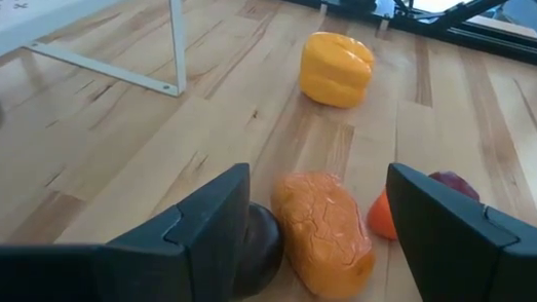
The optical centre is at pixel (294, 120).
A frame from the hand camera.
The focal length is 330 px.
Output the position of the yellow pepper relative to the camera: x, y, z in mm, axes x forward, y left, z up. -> [340, -43, 63]
